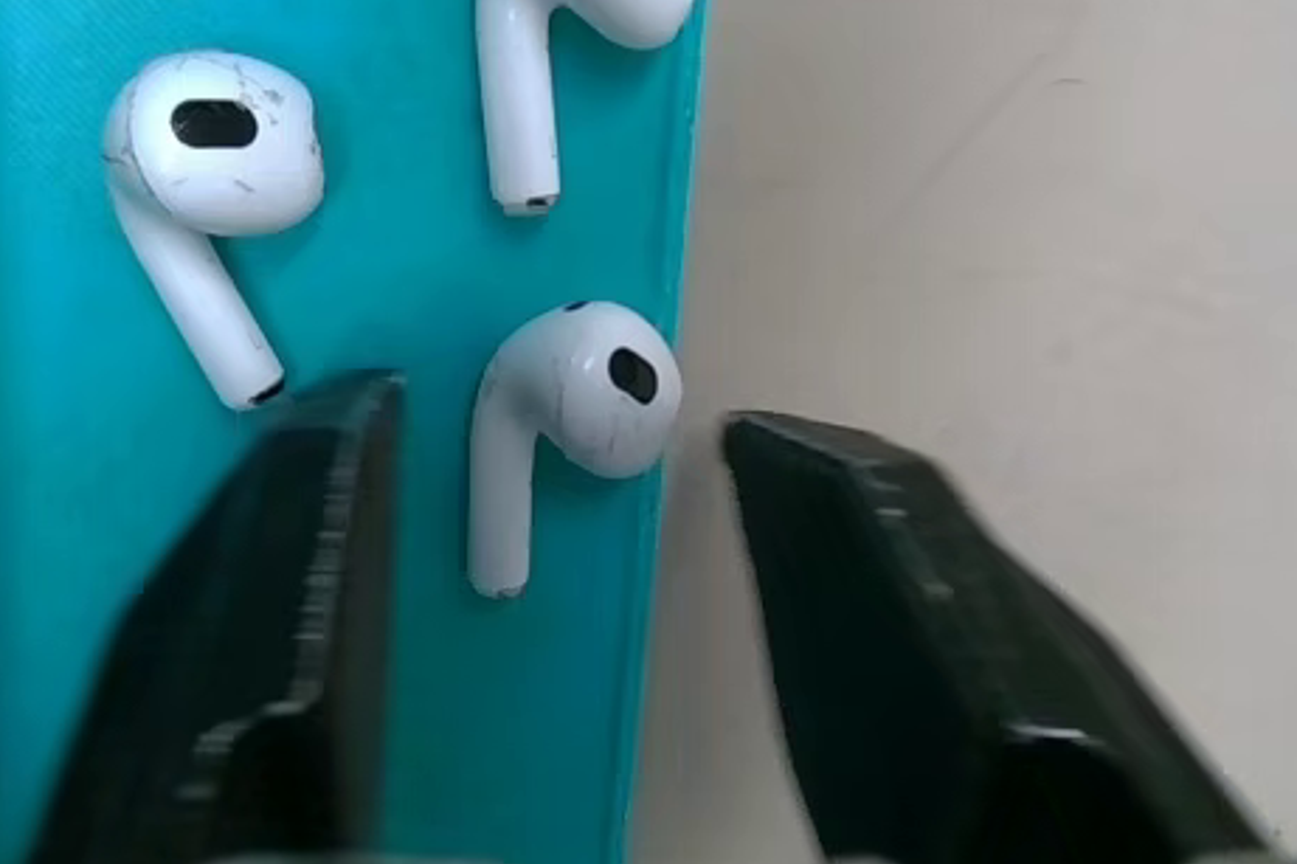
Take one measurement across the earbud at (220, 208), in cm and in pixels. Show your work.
True span ≈ 3.0 cm
Edge pixels: (196, 54), (252, 407)
Span in the image = √((252 - 196)² + (407 - 54)²) = 357 px
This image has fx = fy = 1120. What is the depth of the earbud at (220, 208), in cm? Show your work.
Depth = focal length × true span / span in the image = 1120 × 3.0 / 357 = 9.4 cm
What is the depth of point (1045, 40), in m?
0.108
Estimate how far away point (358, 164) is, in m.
0.099
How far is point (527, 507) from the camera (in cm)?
10.6
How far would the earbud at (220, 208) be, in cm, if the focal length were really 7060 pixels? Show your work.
Depth = focal length × true span / span in the image = 7060 × 3.0 / 357 = 59.3 cm
